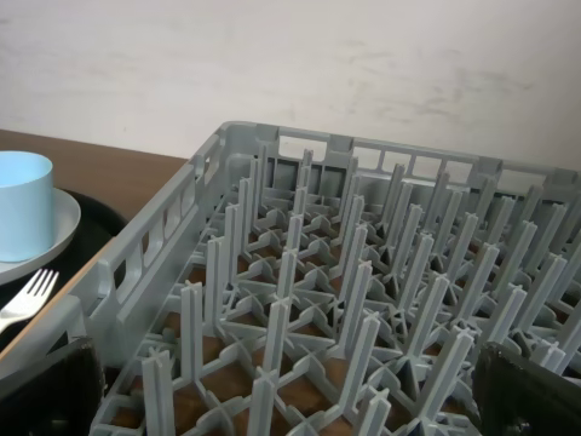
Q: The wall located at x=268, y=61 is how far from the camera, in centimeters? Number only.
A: 56.4
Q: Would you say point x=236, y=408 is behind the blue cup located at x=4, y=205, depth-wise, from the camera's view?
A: No
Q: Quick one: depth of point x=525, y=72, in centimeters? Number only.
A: 52.6
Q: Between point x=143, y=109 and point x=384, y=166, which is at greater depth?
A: point x=143, y=109
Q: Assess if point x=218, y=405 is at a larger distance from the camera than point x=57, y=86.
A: No
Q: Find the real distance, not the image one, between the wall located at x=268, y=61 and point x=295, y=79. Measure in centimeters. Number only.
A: 4.7
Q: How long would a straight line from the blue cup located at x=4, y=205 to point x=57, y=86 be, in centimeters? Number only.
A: 38.7
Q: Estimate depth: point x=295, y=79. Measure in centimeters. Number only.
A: 57.0
